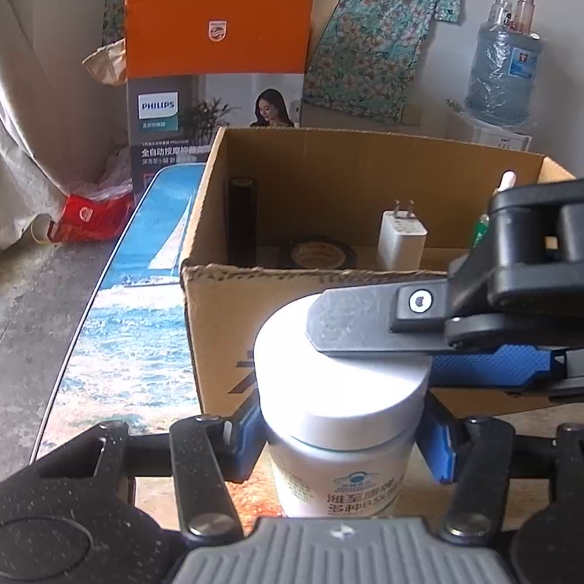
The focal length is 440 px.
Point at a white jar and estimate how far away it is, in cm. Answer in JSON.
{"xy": [342, 420], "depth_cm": 10.1}
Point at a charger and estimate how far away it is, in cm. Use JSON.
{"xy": [400, 249], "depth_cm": 36.1}
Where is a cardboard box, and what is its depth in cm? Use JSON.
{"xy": [332, 183], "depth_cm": 38.1}
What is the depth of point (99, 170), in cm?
134.1
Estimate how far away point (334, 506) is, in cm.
12.6
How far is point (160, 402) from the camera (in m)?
0.25
